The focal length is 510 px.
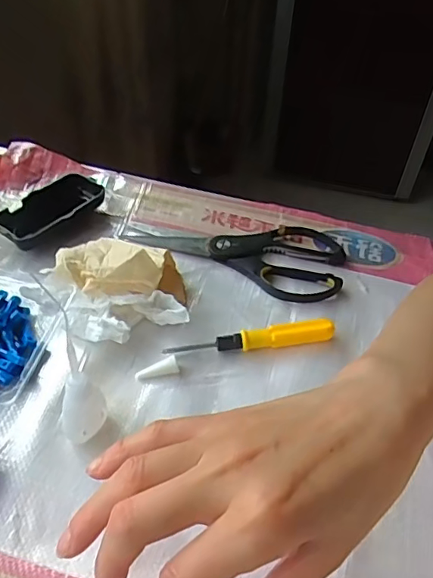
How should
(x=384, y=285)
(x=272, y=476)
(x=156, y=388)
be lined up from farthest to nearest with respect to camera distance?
1. (x=384, y=285)
2. (x=156, y=388)
3. (x=272, y=476)

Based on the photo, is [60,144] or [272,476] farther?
[60,144]

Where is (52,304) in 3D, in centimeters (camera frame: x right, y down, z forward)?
(-14.2, 1.4, 44.4)

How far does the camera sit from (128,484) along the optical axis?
21.3cm

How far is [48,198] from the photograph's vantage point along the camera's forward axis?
1.791ft

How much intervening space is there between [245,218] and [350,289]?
0.143m

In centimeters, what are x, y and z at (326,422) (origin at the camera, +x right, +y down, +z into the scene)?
(5.0, 6.0, 22.6)

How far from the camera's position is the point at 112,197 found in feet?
1.842

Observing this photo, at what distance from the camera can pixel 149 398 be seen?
0.399 metres

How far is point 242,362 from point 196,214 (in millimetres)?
204

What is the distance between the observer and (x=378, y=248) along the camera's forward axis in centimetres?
53.5

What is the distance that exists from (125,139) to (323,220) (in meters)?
1.194

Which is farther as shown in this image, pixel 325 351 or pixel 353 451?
pixel 325 351

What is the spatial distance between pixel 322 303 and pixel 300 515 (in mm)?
299

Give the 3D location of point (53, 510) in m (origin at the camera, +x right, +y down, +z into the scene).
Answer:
(-0.108, 0.146, 0.337)

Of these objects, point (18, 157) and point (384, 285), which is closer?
point (384, 285)

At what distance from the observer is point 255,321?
459mm

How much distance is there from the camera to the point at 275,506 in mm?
192

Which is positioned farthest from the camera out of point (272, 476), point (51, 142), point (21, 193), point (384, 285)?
point (51, 142)

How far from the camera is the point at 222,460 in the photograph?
8.28 inches

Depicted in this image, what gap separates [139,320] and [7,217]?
18.4 centimetres

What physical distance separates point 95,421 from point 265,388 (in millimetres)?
135

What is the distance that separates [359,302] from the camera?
48.2cm
